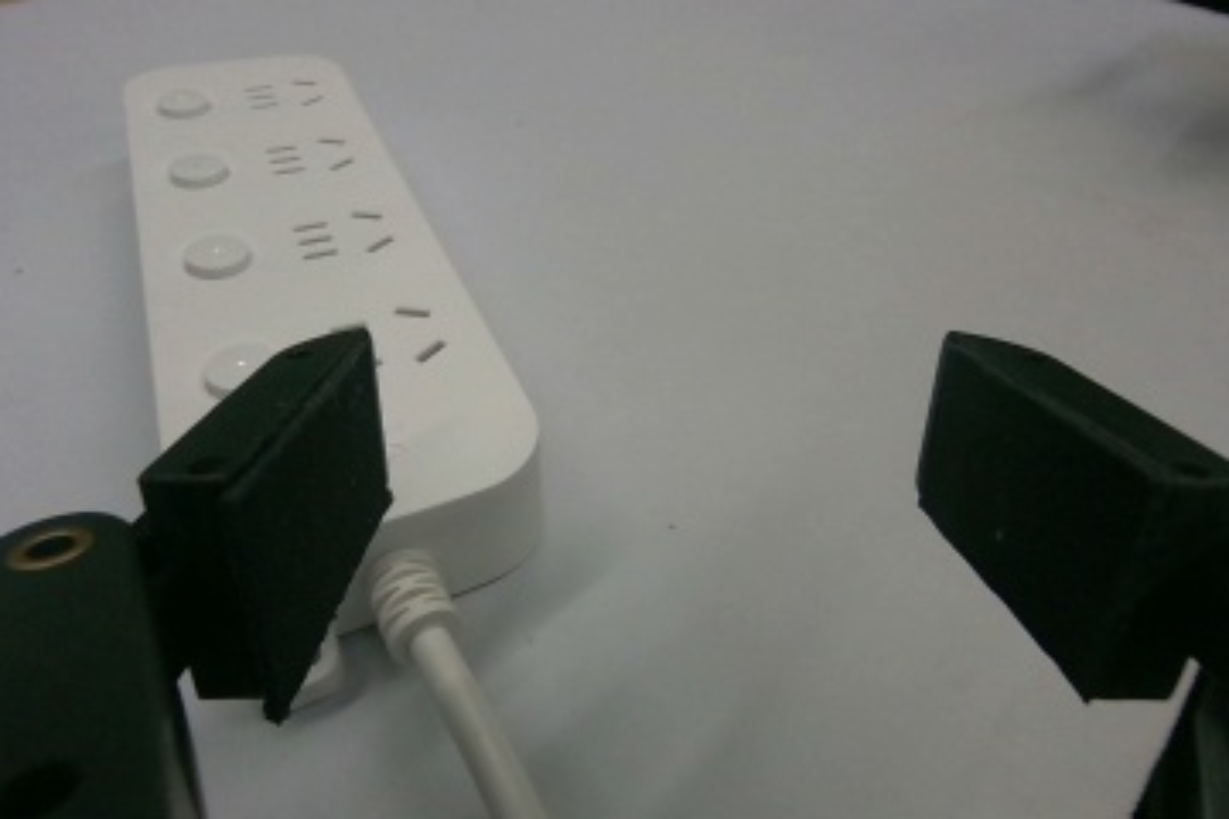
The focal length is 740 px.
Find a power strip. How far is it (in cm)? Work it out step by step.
Location: (291, 247)
Opposite edges: (157, 416), (446, 254)
Span in pixels = √((446 − 157)² + (416 − 254)²) = 331 px
Physical span ≈ 7.3 cm
Depth = focal length × physical span ÷ span in pixels = 740 × 7.3 ÷ 331 = 16.3 cm
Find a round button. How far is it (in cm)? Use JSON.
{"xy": [216, 257], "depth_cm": 17.1}
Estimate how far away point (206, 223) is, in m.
0.184
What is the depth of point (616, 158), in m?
0.287
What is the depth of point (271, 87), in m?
0.237
